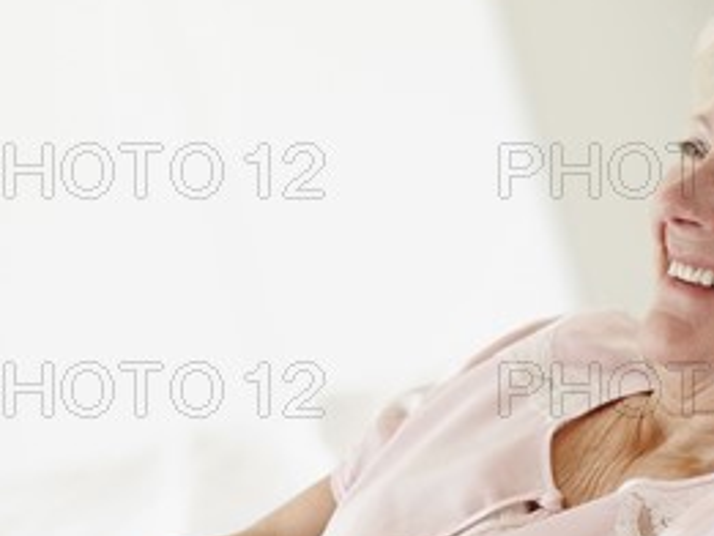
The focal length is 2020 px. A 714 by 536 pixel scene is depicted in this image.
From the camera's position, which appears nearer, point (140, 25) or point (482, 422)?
point (482, 422)

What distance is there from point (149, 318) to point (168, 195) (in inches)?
9.2

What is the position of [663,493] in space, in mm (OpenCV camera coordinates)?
(257, 190, 1723)

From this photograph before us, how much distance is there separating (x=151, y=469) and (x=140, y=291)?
1066mm

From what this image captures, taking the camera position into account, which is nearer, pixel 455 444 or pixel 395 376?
pixel 455 444

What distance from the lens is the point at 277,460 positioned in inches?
103

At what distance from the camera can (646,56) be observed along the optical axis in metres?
3.76

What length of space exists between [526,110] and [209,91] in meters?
0.58

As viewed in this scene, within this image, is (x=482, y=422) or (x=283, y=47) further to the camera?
(x=283, y=47)

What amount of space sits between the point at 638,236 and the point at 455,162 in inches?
15.0

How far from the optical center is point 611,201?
3764 millimetres

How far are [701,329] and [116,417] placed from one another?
2.19m

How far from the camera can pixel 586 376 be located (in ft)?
6.27

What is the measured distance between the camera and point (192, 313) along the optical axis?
3749 millimetres

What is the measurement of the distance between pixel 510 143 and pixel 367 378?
525 mm

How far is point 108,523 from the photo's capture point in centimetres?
254

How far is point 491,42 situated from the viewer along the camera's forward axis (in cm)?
357

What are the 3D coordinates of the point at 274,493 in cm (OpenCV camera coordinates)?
(-10, 28, 253)

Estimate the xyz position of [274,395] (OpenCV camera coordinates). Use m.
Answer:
(-0.15, 0.23, 3.61)

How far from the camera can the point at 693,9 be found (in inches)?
150

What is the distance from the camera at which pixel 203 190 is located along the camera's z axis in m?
3.69
